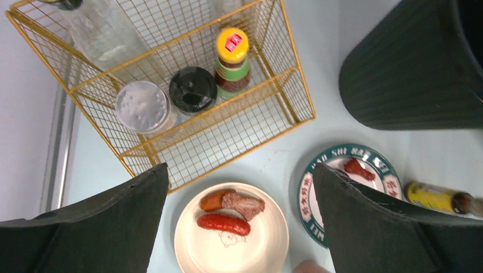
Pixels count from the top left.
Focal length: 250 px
The white-lidded jar at pixel (x=148, y=115) appears at a camera distance of 27 centimetres.
A straight line from the black-lidded jar at pixel (x=193, y=91) to the red sausage at pixel (x=219, y=222) would be 23 centimetres long.
Measured across, the white-lidded jar at pixel (x=148, y=115) comes to 6 centimetres.
Out of the red sausage at pixel (x=219, y=222) and the black-lidded jar at pixel (x=193, y=91), the one further from the camera is the red sausage.
